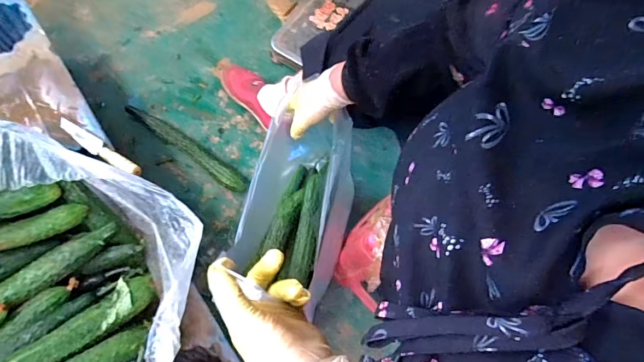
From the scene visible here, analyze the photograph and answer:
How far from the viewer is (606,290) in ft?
0.55

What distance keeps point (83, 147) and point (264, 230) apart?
376mm

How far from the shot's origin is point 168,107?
910 mm

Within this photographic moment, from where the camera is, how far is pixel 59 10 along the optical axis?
0.98 meters

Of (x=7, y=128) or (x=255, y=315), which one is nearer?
(x=255, y=315)

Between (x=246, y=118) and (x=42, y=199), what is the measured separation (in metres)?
0.49

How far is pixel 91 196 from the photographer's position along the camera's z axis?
53.5 centimetres

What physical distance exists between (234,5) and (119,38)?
1.034 feet

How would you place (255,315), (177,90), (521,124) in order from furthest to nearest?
1. (177,90)
2. (255,315)
3. (521,124)

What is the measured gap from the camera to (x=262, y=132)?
90.1cm

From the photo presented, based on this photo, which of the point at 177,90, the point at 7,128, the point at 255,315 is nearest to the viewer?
the point at 255,315

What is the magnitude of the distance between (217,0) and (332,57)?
61.4 cm

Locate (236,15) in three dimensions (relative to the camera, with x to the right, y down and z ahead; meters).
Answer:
(-0.235, -0.451, 1.048)

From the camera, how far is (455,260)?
225mm

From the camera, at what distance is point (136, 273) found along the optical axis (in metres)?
0.56

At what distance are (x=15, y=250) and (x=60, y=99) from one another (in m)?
0.35

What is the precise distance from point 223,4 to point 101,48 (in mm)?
344

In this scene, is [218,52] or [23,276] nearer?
[23,276]

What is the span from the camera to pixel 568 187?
7.67 inches

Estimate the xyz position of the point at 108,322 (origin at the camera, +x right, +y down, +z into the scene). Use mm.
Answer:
(-266, 177, 464)

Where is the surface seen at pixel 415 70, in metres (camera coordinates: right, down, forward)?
(0.100, -0.119, 0.424)

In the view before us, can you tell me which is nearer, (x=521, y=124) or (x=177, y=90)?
(x=521, y=124)

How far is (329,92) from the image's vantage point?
54.4 centimetres
